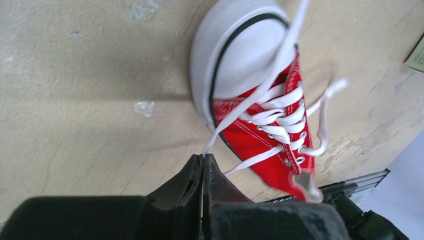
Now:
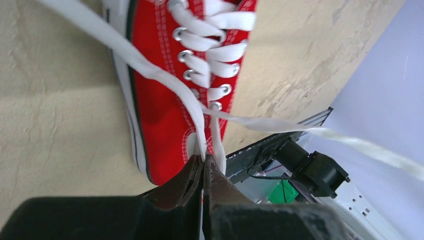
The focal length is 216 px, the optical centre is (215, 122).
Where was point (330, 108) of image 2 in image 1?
[387, 170]
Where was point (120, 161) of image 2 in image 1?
hidden
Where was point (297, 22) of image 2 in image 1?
[363, 92]
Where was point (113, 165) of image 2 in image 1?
hidden
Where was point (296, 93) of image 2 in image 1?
[354, 149]
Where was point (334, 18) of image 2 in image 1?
[396, 89]
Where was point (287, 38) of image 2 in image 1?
[352, 103]
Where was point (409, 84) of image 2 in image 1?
out of view
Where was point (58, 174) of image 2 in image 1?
hidden
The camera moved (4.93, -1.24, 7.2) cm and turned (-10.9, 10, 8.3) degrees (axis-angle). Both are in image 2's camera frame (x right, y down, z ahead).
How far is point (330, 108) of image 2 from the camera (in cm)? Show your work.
In image 1: (387, 170)
Lens distortion: small
With the camera's turn undone = (387, 170) rotated by (10.9, -10, -8.3) degrees = (332, 106)
Parallax in x = 332 − 330 = 2 px, too small to triangulate
Depth by eye ≈ 70.3 cm
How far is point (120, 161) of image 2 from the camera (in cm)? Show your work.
In image 1: hidden, so can't triangulate
Depth by eye ≈ 20.6 cm
